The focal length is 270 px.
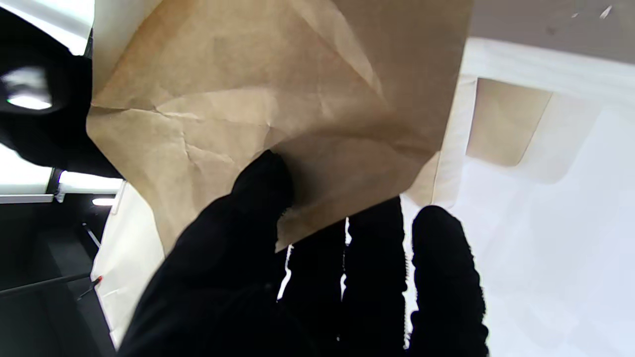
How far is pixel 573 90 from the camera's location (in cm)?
34.5

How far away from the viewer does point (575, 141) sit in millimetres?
335

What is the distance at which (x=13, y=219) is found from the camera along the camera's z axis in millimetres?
2340

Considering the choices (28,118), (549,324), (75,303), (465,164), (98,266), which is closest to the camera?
(28,118)

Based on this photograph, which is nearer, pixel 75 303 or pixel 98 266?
pixel 98 266

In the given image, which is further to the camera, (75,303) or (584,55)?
(75,303)

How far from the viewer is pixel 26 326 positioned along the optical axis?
1.98 meters

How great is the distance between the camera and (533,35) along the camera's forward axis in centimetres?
35.3

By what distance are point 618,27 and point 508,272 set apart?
11.69 inches

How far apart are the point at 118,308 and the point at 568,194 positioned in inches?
44.18

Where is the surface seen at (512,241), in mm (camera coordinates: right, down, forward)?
(265, 75, 347)

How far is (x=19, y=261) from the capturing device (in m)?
2.28

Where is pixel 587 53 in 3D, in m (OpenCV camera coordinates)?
(0.355, -0.165, 0.336)

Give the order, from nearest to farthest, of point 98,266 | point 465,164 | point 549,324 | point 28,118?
point 28,118 < point 549,324 < point 465,164 < point 98,266

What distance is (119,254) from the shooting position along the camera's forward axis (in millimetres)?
924

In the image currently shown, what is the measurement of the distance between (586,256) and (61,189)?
3.32m

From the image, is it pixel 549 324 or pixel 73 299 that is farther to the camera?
pixel 73 299

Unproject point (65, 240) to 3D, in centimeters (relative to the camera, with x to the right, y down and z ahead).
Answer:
(-214.2, 50.8, 237.0)

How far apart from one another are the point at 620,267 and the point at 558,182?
107 millimetres

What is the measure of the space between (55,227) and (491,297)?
10.880 feet

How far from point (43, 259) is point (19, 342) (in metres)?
0.66

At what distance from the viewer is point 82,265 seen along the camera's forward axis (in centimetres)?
221.6

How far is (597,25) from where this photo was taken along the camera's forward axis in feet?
0.95
